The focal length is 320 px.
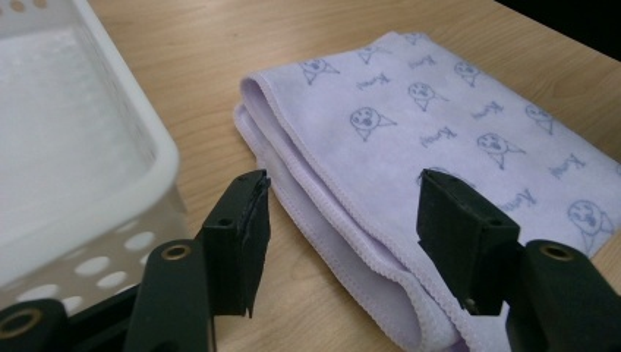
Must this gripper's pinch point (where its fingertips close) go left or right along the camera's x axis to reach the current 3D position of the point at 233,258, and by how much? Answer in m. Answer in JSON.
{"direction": "left", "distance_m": 0.027}

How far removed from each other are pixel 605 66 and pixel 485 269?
36.1 centimetres

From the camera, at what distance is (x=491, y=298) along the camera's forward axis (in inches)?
2.90

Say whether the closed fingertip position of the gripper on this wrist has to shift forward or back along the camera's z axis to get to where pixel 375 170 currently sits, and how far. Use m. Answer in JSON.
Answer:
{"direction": "forward", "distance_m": 0.060}

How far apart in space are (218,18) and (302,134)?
0.647 ft

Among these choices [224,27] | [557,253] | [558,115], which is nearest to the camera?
[557,253]

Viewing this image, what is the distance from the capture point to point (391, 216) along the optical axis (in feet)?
0.503

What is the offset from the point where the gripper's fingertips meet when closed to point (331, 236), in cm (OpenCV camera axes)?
(0.1, 2.3, 4.6)

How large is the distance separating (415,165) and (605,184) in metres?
0.106

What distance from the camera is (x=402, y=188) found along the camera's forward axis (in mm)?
167

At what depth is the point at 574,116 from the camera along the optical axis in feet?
0.836

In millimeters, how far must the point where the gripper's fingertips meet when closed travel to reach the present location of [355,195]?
47

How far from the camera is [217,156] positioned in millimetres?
201

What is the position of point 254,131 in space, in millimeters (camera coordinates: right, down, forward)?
(-36, -28, 202)

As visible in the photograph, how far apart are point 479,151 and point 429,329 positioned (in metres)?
0.111

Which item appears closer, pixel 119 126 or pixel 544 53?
pixel 119 126

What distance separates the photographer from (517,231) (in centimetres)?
6.8

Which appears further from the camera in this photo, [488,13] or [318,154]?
[488,13]

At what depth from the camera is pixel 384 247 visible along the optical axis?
14.3 cm

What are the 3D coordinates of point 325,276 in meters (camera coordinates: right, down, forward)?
(0.007, 0.050, 0.159)

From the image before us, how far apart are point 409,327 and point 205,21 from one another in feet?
0.989

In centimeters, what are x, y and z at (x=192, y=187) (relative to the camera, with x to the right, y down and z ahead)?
(-6.9, 0.6, 18.5)

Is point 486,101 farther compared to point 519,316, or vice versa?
point 486,101

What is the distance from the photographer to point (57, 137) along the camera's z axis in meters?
0.196

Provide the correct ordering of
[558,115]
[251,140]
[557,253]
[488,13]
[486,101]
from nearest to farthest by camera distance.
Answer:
[557,253] → [251,140] → [486,101] → [558,115] → [488,13]

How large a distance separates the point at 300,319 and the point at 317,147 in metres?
0.087

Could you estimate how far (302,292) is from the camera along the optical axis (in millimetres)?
153
